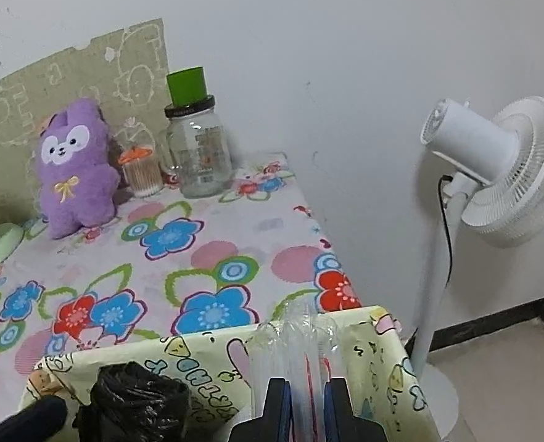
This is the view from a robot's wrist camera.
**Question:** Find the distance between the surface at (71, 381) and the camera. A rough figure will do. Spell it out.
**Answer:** eighteen centimetres

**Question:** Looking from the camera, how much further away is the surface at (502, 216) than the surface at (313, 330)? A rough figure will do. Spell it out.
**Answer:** thirty-eight centimetres

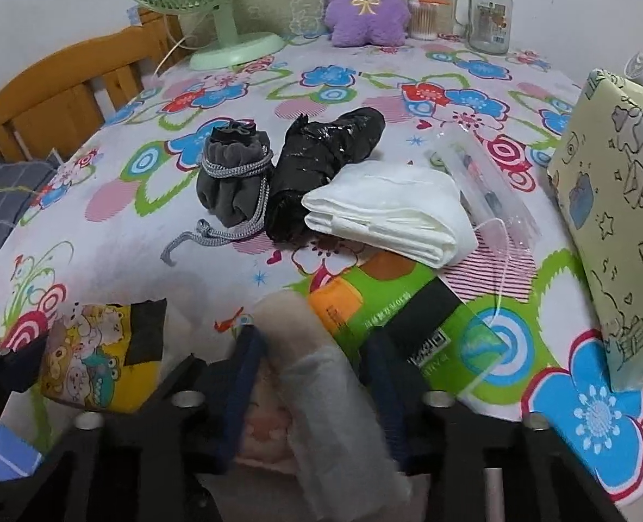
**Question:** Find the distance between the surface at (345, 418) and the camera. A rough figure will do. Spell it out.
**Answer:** ten centimetres

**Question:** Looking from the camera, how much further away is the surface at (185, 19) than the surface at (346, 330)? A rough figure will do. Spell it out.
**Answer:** forty centimetres

